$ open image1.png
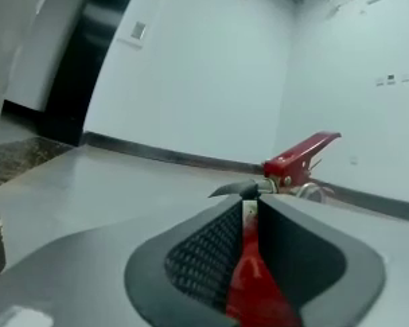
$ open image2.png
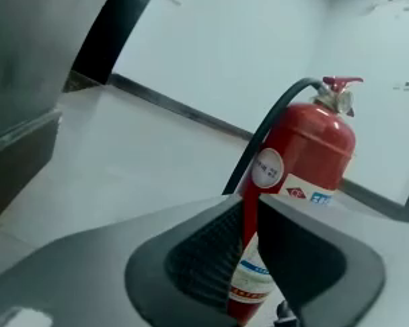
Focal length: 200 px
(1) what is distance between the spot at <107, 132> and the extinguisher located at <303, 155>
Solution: Straight line: 93 cm.
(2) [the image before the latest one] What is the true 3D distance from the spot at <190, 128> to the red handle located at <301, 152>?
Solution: approx 242 cm
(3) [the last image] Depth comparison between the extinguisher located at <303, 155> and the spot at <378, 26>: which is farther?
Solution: The more distant is the spot at <378, 26>.
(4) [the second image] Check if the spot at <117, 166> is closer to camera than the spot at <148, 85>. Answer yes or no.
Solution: yes
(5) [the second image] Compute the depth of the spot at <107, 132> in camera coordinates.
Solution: Approximately 95 cm.
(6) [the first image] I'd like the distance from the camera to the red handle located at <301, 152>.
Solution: 16 cm from the camera.
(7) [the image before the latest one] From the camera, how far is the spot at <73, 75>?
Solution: Around 183 cm.
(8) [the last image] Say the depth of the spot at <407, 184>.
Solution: About 132 cm.
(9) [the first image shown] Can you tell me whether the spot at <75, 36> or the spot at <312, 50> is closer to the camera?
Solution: That's the spot at <75, 36>.
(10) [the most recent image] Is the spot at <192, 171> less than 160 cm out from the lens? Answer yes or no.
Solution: yes
